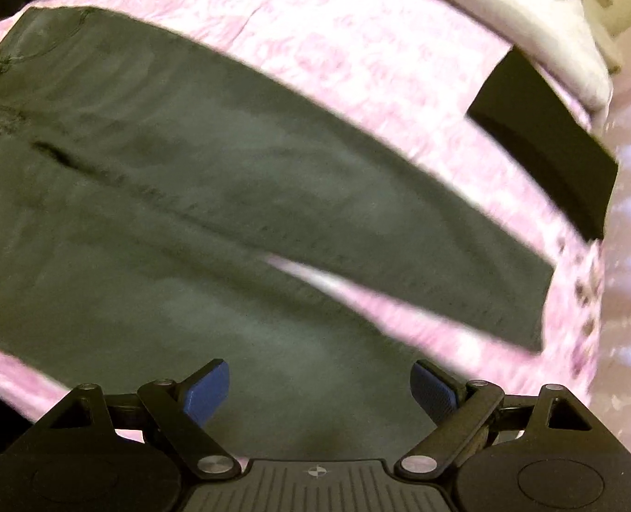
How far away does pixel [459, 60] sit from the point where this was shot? Around 52.0 centimetres.
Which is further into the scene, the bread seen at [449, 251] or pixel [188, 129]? I can't spot any bread.
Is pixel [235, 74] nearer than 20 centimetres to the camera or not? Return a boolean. False
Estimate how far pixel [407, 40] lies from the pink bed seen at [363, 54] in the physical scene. About 11.4 centimetres, straight-line.
